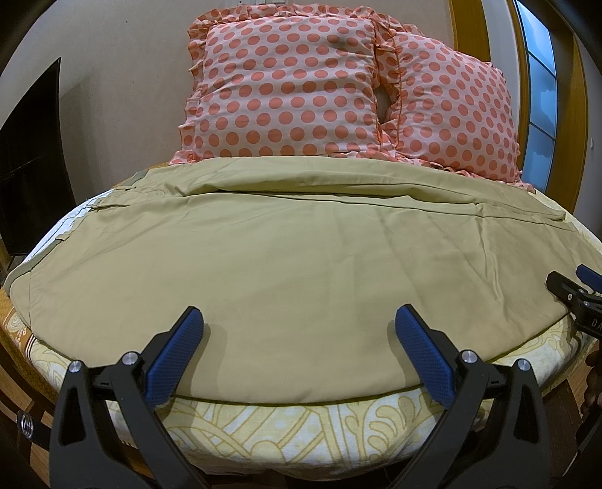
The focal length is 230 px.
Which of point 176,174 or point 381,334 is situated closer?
point 381,334

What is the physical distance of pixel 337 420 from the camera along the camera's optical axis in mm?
75

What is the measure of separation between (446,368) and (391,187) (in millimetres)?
230

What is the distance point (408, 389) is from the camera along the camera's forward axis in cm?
8.2

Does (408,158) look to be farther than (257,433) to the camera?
Yes

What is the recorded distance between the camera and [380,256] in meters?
0.157

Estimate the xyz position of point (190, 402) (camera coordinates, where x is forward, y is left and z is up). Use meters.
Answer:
(0.075, 0.048, -0.068)

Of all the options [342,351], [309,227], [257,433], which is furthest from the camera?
[309,227]

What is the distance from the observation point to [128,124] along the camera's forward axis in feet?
1.646

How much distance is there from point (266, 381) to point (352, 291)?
2.77 inches

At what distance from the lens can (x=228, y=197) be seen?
0.800 ft

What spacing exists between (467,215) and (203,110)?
522 mm

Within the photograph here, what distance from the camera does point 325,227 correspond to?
19.0 centimetres

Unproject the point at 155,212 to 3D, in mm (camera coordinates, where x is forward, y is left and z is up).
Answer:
(225, 166, 39)

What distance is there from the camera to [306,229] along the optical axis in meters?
0.188

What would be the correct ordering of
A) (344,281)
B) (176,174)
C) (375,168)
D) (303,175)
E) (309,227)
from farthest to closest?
(176,174) > (375,168) > (303,175) > (309,227) > (344,281)

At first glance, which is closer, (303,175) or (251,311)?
(251,311)

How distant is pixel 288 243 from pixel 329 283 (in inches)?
1.93

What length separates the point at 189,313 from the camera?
97 mm

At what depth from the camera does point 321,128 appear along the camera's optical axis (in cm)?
41.6

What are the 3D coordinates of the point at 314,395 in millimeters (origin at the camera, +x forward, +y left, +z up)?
(82, -6, -62)

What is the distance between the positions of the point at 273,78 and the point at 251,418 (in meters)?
0.524

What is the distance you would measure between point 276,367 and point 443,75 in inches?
24.27
